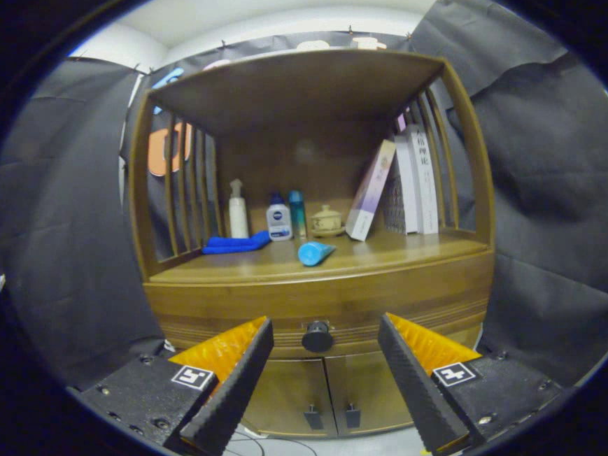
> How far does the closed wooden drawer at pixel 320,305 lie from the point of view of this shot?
0.264 m
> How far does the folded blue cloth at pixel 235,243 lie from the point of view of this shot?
0.491 m
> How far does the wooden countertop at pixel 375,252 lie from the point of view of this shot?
0.343 m
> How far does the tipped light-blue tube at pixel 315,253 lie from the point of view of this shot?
0.296 m
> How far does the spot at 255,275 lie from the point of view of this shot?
0.293 m
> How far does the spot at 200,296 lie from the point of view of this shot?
0.275 m
